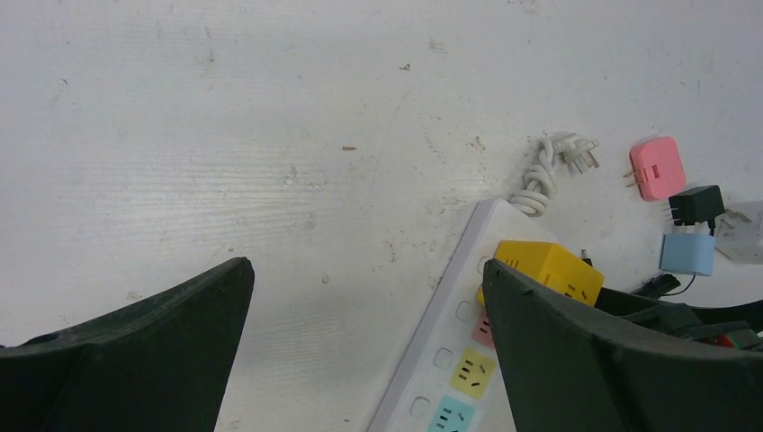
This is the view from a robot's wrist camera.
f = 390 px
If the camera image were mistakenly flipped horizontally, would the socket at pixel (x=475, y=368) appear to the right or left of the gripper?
left
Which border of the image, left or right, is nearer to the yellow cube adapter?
right
